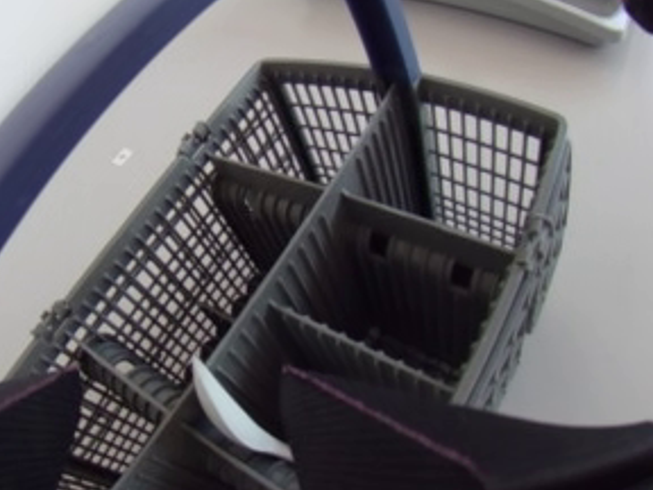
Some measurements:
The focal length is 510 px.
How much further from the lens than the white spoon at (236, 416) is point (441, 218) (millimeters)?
111 millimeters more distance.
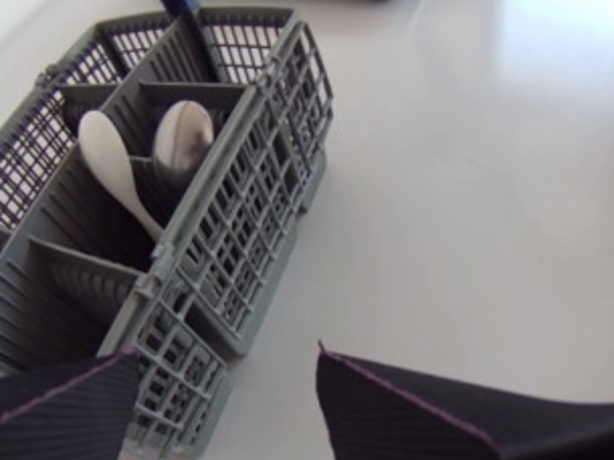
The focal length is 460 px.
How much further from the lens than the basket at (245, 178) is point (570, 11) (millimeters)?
193 millimeters more distance.
